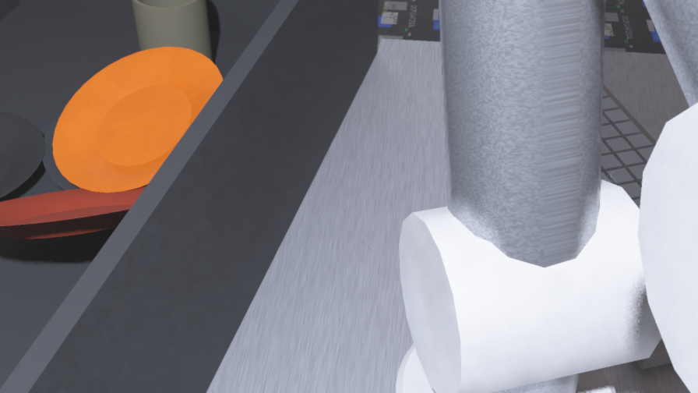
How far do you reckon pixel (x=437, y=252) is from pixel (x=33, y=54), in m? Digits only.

0.596

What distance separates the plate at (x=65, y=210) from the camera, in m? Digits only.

0.674

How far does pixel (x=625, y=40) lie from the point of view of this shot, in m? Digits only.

2.619

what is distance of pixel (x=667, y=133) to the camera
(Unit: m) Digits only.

0.268

